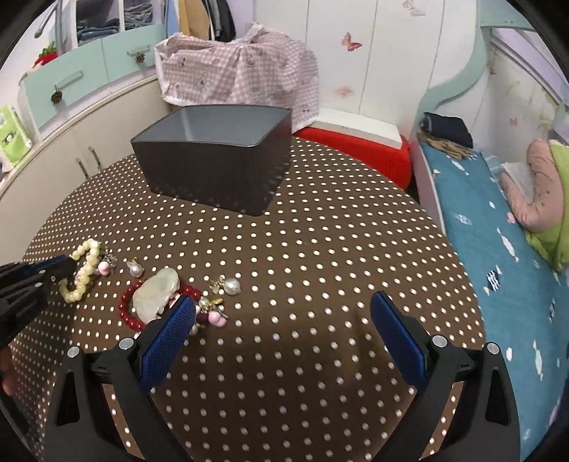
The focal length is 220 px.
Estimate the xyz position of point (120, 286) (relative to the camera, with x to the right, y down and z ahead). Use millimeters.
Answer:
(-135, 42, 146)

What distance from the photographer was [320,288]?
15.1 centimetres

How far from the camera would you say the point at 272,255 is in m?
0.169

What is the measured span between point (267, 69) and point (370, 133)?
0.666 metres

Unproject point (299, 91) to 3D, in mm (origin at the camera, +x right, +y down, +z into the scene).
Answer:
(102, -788, 997)

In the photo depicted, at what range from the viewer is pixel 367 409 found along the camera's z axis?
0.314 ft

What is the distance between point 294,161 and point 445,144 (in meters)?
1.179

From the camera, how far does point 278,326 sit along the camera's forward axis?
134mm

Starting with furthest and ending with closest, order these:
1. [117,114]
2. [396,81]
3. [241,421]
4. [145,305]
[396,81], [117,114], [145,305], [241,421]

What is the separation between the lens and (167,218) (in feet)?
0.636

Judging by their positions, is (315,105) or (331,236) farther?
(315,105)

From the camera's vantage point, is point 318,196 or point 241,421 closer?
point 241,421

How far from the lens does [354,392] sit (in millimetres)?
104

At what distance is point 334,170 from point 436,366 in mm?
227

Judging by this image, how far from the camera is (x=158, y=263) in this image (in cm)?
16.2

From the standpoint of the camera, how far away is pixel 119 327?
12.4 centimetres

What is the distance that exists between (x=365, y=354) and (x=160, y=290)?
143mm
